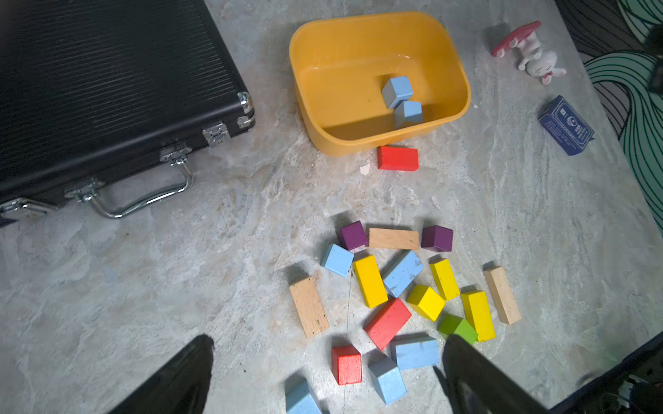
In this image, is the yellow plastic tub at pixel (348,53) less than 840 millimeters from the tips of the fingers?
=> Yes
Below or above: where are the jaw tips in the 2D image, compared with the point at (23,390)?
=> Above
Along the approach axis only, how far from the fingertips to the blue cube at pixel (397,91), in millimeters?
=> Around 324 millimeters
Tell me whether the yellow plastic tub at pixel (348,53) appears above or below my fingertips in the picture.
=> Above
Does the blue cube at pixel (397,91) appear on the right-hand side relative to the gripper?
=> Yes
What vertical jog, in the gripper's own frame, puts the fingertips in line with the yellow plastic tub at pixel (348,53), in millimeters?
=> Up: 129 millimeters
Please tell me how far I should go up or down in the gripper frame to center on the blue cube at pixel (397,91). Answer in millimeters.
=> Up: 81 millimeters
